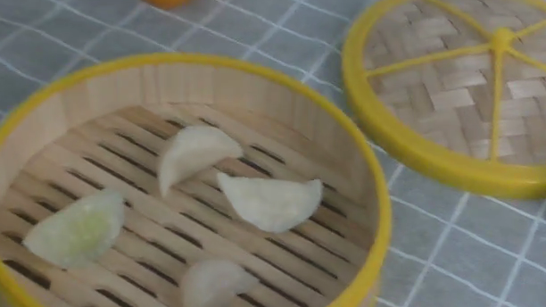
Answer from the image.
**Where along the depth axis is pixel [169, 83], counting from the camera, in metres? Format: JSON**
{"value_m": 0.514}

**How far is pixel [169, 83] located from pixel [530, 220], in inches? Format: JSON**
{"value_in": 9.9}

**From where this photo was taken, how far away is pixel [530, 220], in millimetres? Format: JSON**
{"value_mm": 525}

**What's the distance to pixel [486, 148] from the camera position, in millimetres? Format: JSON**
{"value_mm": 543}

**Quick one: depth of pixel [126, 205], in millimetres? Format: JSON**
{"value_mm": 481}

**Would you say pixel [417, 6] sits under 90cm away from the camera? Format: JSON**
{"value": true}

